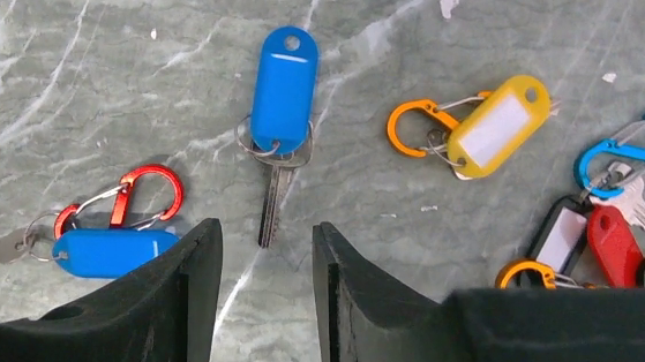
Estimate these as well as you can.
Operator: In terms of the image's left and right, which way does the red clip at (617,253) go to reach the yellow tag at (502,122)?
a. left
b. right
Robot: a.
Operator: Compared with the blue carabiner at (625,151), is the yellow tag at (502,122) further right or left in the photo?
a. left
b. right
Robot: a.
Operator: The red clip is the target. Which way does the glossy blue plastic tag at (290,53) have to move in the image to reach it, right or left?
a. left
b. right
Robot: b.
Operator: Is the glossy blue plastic tag at (290,53) narrow enough for the fingers, given they open to 5.2 centimeters?
a. No
b. Yes
Robot: b.
Operator: Getting the blue carabiner to the shiny metal key at (10,247) means moving it which way on screen, right or left?
a. right
b. left
Robot: b.
Operator: Is the blue-tagged key at (89,253) sitting left or right of the blue carabiner in the photo?
a. left
b. right
Robot: a.
Operator: Down or up in the picture: which way must the blue-tagged key at (89,253) go to end up at the yellow tag at (502,122)?
a. down
b. up
Robot: b.
Operator: To get to the glossy blue plastic tag at (290,53), what vertical direction in the photo does the red clip need to move in?
a. down
b. up
Robot: b.
